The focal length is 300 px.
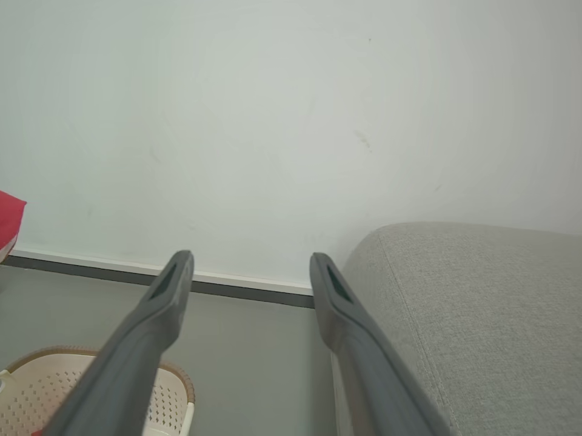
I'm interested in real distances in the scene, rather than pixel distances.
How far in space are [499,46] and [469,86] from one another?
0.068 meters

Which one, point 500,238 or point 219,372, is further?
point 219,372

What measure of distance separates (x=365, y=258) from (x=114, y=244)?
2.087ft

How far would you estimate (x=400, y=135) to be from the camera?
583mm

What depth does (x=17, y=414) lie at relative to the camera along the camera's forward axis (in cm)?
36.8

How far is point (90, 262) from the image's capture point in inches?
29.54

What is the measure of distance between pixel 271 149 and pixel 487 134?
391 mm

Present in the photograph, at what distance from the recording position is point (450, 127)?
0.573 m

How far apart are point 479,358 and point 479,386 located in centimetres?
2.8

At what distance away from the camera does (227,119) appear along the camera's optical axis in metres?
0.583

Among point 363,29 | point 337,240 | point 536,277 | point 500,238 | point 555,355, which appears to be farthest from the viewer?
point 337,240

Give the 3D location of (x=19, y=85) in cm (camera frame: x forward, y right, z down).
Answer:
(56.5, -57.1, -28.6)

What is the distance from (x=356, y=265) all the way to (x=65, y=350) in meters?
0.482

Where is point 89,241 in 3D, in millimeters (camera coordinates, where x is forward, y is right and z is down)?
(731, -539, 61)

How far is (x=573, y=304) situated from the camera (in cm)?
30.5

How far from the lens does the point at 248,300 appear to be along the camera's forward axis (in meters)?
0.775

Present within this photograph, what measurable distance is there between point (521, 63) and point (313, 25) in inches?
13.52

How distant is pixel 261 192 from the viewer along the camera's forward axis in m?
0.648

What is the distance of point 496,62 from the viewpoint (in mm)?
525

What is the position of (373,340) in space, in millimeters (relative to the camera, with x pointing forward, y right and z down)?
(73, 20, 30)

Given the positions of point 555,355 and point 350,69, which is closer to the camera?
point 555,355

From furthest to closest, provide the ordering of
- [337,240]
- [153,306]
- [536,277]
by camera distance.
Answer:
[337,240]
[536,277]
[153,306]

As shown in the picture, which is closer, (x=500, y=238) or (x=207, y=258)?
(x=500, y=238)
